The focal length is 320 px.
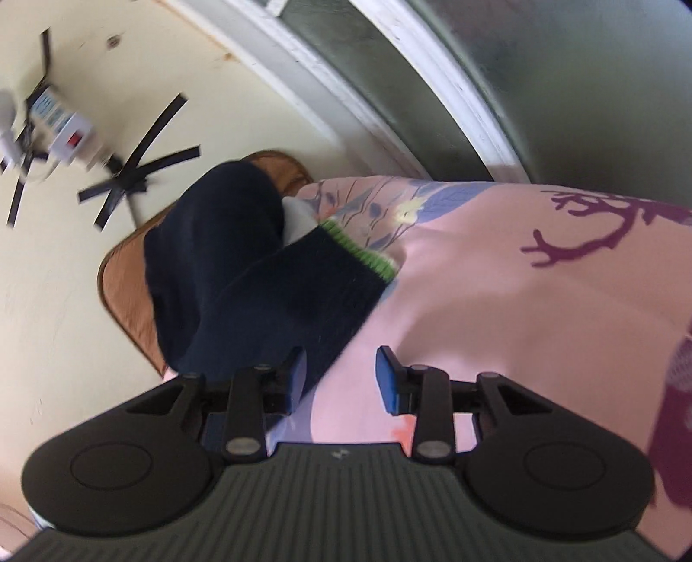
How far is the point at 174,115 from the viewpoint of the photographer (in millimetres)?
403

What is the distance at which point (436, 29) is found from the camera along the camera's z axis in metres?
0.215

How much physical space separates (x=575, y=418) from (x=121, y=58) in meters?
0.625

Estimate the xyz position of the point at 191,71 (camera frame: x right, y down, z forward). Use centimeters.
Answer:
(-23.2, -32.7, 39.3)

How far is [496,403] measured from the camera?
0.227ft

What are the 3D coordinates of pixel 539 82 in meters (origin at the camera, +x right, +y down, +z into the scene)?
(0.181, -0.177, 0.209)

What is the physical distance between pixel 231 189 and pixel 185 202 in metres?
0.062

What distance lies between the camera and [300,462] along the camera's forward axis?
5.2cm

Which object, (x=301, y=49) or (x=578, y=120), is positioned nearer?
(x=578, y=120)

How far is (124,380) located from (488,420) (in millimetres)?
588

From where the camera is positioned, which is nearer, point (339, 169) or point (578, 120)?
point (578, 120)

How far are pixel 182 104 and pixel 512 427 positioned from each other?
21.05 inches

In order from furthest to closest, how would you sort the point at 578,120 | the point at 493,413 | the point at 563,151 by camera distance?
the point at 563,151, the point at 578,120, the point at 493,413

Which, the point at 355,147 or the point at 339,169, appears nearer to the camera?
the point at 355,147

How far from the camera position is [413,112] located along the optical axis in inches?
15.59

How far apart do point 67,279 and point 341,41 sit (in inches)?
21.88

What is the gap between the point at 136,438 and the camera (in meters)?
0.051

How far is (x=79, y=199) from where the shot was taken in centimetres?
34.1

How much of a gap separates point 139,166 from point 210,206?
0.242 m

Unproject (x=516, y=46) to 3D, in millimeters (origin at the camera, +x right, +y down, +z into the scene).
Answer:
(154, -202, 193)

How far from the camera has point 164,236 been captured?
0.309 meters

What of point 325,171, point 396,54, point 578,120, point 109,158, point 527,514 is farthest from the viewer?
point 325,171

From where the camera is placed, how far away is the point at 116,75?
0.340 meters
